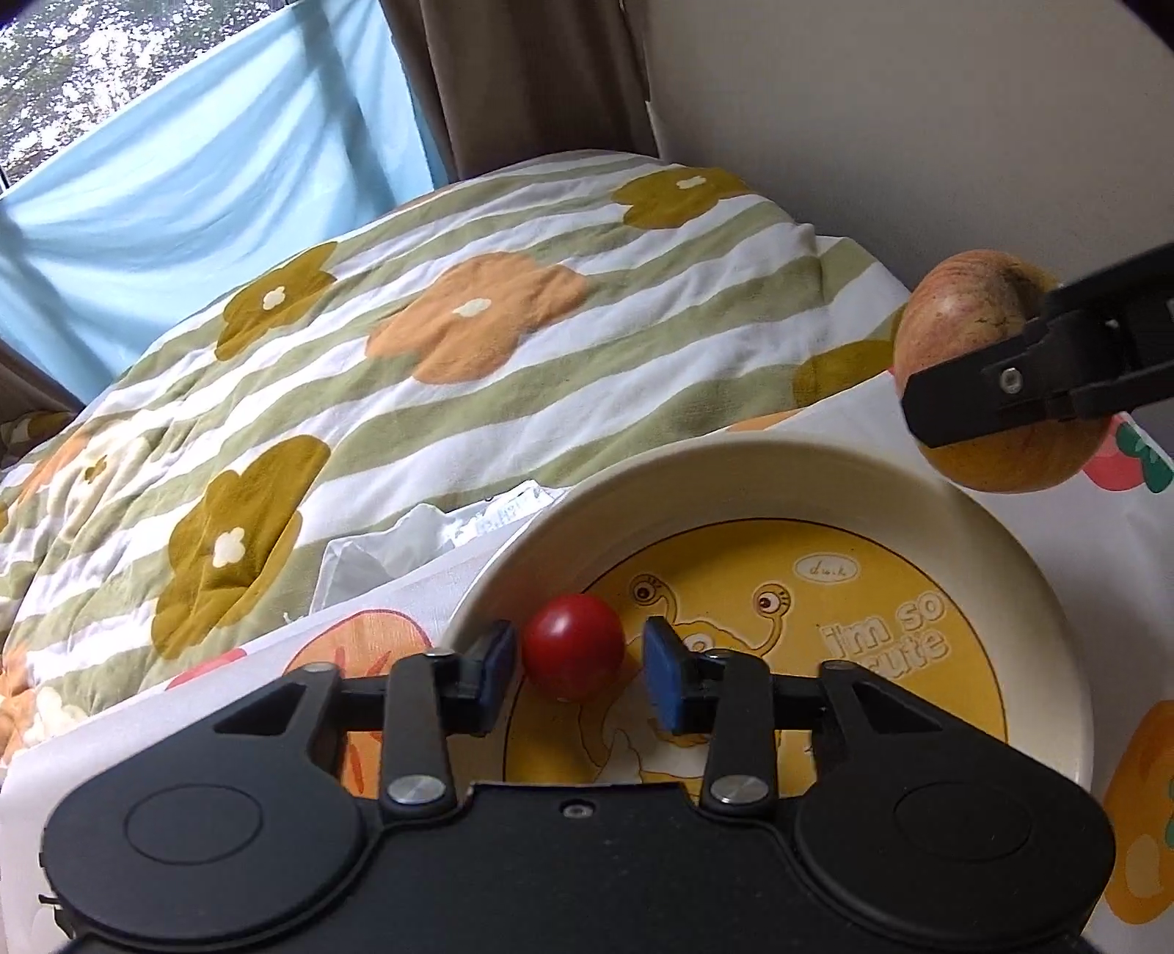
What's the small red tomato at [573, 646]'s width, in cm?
Best guess: 3.3 cm.
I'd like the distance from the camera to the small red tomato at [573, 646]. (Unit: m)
The small red tomato at [573, 646] sits about 0.155 m away.
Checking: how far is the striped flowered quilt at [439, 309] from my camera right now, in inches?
26.5 in from the camera.
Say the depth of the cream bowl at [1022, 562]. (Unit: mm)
131 mm.
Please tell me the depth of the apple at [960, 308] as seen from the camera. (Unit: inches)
It's roughly 4.1 in from the lens.
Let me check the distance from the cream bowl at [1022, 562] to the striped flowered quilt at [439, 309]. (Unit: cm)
My estimate is 69.0 cm.
